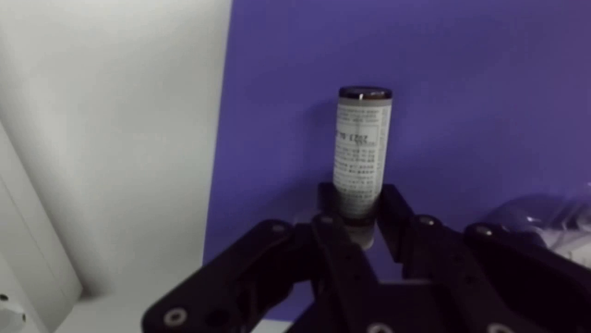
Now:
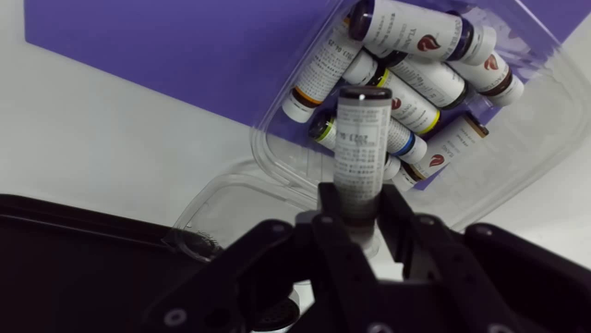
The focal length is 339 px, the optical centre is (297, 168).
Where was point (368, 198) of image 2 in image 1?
moved
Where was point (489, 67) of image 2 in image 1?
out of view
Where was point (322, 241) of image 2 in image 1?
on the gripper
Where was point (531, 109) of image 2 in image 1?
out of view
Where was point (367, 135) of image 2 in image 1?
moved
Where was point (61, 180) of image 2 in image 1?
out of view
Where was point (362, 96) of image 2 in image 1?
moved
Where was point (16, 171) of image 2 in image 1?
out of view
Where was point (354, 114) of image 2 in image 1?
moved
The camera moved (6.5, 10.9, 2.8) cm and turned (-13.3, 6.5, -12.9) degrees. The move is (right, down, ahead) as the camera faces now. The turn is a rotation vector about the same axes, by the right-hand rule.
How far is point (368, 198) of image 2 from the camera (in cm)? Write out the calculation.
In image 1: it moved, so can't triangulate
Depth by eye ≈ 15.5 cm
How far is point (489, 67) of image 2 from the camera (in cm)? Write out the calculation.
In image 1: out of view, so can't triangulate
Depth by eye ≈ 19.3 cm
